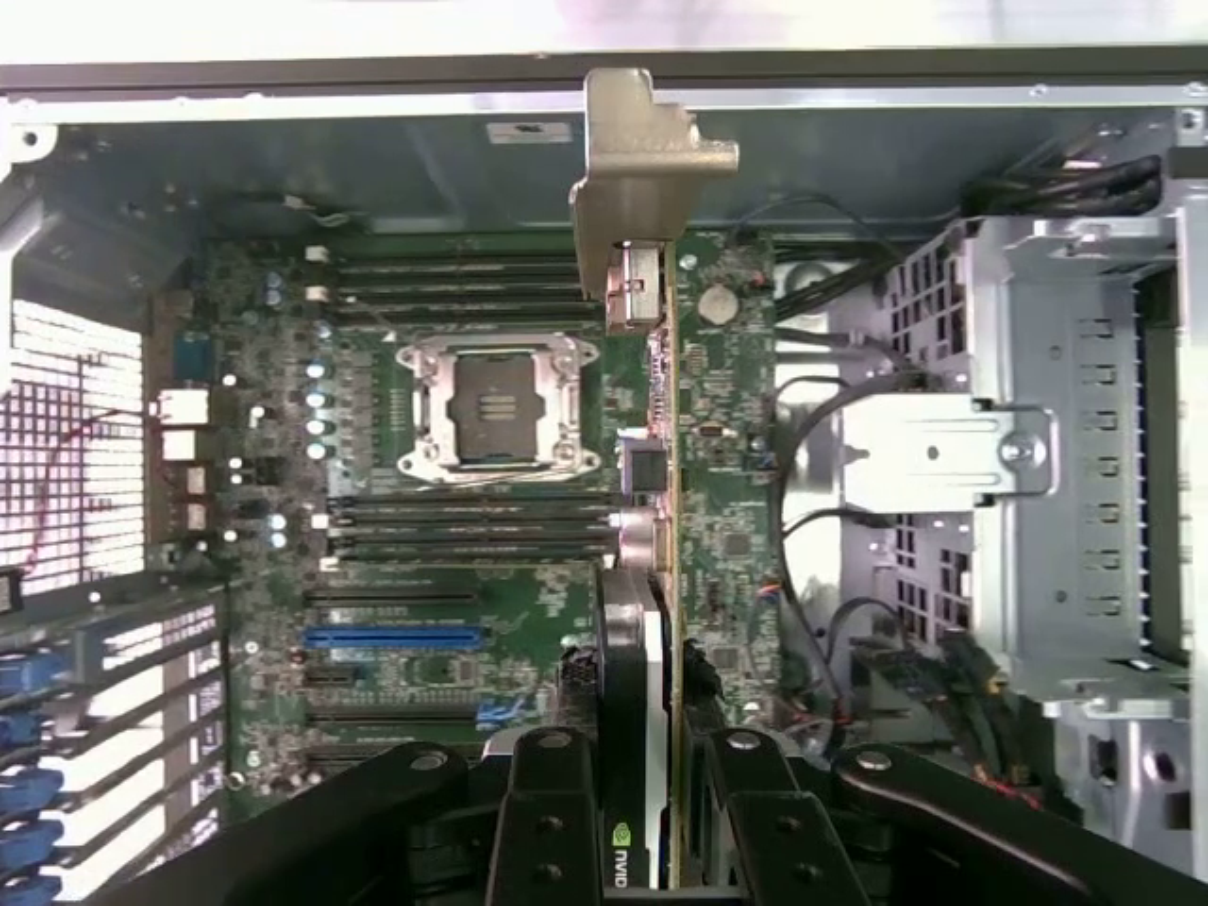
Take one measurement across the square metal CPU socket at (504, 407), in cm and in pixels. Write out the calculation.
Real size ≈ 8.4 cm
Endpoints: (415, 409), (579, 406)
Size in pixels = sqrt((579 - 415)^2 + (409 - 406)^2) = 164 px
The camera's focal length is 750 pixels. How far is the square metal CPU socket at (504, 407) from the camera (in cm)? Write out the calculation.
Depth = focal length * real size / size in pixels = 750 * 8.4 / 164 = 38.4 cm
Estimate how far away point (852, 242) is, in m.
0.395
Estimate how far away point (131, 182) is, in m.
0.293
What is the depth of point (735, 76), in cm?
23.6
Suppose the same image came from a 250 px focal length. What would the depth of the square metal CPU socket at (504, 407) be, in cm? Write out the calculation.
Depth = focal length * real size / size in pixels = 250 * 8.4 / 164 = 12.8 cm
